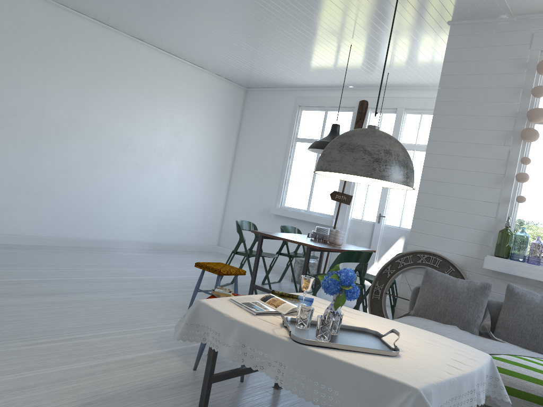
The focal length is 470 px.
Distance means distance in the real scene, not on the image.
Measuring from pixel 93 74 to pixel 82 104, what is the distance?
52cm

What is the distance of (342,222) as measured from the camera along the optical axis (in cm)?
853

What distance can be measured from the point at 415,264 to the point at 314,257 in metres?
2.57

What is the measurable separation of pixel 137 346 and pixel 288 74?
6143 mm

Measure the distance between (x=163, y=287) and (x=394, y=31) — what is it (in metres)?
4.32

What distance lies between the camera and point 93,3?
22.2 ft

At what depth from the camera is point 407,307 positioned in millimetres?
5245

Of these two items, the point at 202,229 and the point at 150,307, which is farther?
the point at 202,229

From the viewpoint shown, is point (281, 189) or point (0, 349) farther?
point (281, 189)

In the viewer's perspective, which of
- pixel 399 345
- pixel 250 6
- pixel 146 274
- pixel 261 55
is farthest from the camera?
pixel 261 55

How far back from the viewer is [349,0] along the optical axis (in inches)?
203

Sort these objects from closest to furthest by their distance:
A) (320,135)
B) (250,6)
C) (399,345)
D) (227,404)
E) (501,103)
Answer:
(399,345)
(227,404)
(501,103)
(250,6)
(320,135)

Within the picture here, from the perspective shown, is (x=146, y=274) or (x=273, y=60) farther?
(x=273, y=60)

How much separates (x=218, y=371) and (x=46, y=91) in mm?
5512

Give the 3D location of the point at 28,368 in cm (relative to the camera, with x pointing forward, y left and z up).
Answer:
(309, 159, -102)

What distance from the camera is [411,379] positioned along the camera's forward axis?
6.83ft

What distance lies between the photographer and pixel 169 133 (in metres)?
8.97

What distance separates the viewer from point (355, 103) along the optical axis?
860cm

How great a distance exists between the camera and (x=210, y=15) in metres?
6.37

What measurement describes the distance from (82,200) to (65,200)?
11.4 inches

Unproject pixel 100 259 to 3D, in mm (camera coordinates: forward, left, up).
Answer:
(7108, 2585, -725)

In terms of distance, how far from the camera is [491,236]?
4.77 metres

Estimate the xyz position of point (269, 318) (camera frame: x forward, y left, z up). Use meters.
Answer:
(2.69, 0.01, -0.61)
